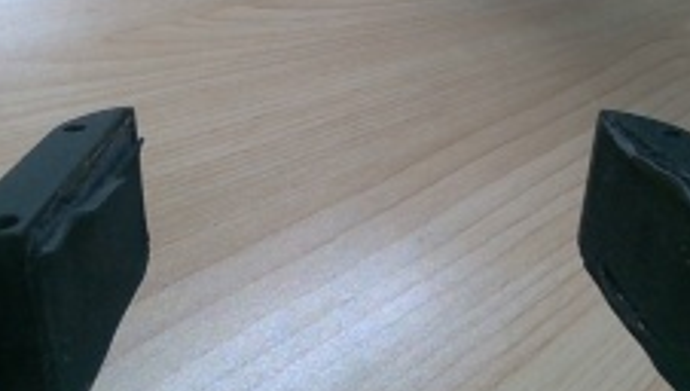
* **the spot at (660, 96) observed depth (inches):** 11.9
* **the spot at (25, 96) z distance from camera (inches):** 8.5
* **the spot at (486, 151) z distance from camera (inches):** 9.9
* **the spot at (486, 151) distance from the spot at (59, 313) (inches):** 7.8
